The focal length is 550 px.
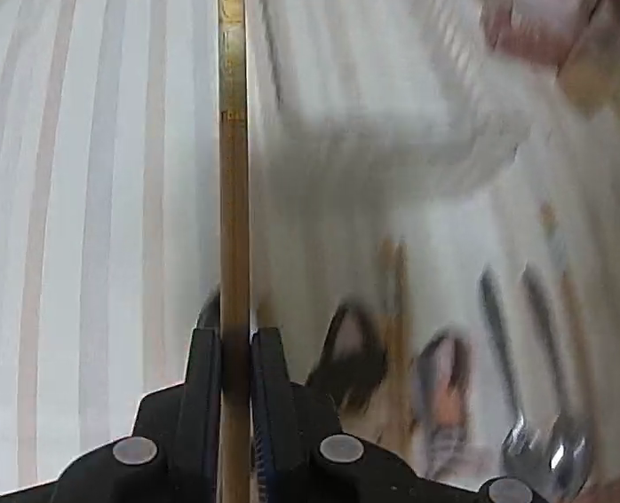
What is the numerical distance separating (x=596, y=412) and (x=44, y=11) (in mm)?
532

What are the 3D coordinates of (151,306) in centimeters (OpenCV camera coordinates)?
(-9.5, 3.4, 32.0)

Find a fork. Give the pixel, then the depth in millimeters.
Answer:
[503,354], 342 millimeters

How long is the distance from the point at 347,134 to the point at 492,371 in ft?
0.593

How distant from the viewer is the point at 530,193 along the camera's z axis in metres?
0.390

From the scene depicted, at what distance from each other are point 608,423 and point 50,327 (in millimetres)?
382

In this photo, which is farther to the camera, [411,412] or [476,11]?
[476,11]

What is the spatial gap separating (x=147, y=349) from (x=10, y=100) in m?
0.218

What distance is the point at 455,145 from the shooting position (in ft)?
1.023

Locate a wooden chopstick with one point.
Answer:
[232, 150]

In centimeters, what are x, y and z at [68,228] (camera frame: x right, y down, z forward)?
(-15.5, -1.3, 32.7)

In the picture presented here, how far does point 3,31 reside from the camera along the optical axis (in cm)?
37.2

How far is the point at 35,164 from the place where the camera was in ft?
1.109

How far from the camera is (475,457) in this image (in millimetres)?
315

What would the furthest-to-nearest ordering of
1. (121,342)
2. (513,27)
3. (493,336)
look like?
1. (513,27)
2. (493,336)
3. (121,342)

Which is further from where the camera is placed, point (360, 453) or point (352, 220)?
point (352, 220)

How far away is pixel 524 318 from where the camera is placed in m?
0.353

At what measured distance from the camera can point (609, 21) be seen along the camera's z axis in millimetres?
342

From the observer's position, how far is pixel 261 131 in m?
0.369
